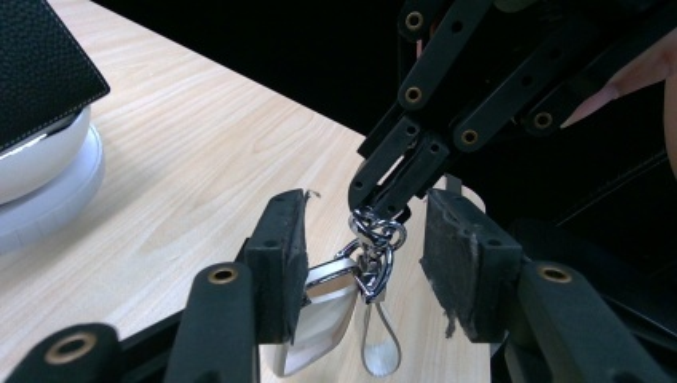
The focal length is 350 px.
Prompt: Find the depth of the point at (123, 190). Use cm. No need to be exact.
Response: 26 cm

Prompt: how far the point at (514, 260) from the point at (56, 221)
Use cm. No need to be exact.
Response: 26 cm

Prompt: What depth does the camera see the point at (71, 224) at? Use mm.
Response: 224 mm

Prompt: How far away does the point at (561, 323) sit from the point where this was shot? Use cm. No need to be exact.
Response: 6 cm

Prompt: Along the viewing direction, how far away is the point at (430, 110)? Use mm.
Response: 128 mm

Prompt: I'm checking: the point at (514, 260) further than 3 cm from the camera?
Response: yes

